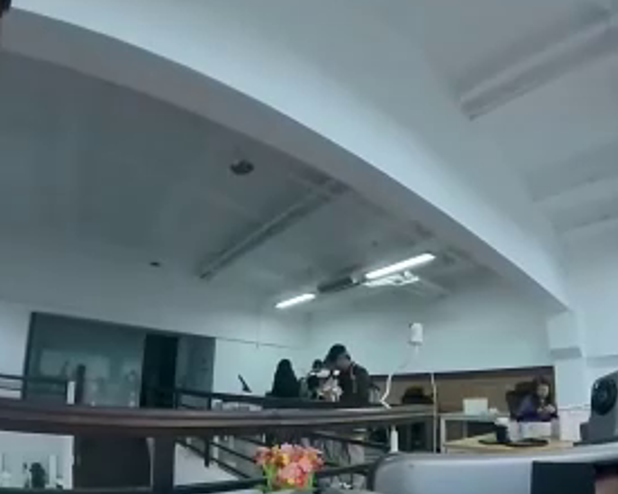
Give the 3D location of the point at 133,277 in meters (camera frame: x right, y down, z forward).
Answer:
(-3.244, 0.462, 5.938)

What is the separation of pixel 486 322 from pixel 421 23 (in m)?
4.368

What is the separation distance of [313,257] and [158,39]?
4.972m

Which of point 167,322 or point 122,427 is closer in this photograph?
point 122,427

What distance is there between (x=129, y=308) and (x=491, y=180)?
5946mm

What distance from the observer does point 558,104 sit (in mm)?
2890

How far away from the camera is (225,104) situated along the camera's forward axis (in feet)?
4.655

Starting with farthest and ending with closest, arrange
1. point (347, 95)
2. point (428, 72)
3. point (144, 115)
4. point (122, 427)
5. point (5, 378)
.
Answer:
point (5, 378) → point (144, 115) → point (428, 72) → point (347, 95) → point (122, 427)

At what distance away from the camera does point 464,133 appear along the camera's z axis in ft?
9.317

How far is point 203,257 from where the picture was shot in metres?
6.273

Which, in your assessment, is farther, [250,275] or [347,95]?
[250,275]

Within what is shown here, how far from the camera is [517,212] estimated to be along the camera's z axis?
3.267m

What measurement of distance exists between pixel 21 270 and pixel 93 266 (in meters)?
1.254

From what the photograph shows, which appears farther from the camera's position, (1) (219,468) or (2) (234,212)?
(2) (234,212)

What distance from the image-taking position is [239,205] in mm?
4774

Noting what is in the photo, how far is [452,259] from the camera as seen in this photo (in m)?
5.220

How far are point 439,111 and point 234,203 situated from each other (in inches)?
117.52

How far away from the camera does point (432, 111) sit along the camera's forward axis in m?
2.552

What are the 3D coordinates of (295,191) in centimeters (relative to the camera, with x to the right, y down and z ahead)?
(-17.3, -71.4, 446.0)

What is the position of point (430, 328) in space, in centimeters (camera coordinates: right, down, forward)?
(214.6, 139.1, 562.9)

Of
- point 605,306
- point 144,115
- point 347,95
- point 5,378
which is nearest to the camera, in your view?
point 347,95

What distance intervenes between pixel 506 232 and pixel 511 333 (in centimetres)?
271.7

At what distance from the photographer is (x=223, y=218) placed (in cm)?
509.8
